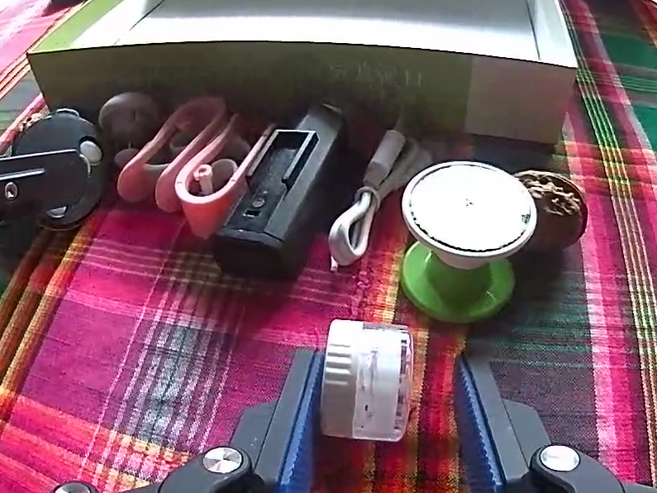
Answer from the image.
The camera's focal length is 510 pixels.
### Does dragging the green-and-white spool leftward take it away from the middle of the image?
no

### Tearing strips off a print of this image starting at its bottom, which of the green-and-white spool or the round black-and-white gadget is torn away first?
the green-and-white spool

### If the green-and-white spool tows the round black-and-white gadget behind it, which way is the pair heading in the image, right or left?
right

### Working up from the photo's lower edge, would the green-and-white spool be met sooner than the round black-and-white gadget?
yes

